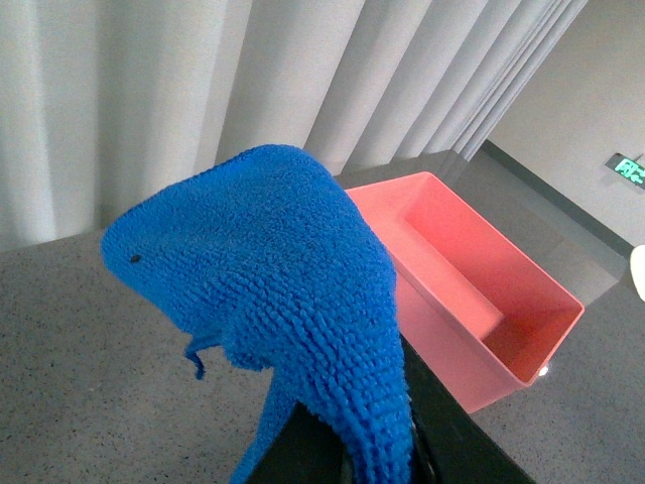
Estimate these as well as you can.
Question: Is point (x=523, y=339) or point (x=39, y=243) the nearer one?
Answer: point (x=39, y=243)

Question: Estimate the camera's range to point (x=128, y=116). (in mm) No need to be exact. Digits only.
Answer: 459

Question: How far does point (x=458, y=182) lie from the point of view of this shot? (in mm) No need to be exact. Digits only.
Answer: 1062

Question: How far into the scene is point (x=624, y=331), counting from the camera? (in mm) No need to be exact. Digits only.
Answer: 798

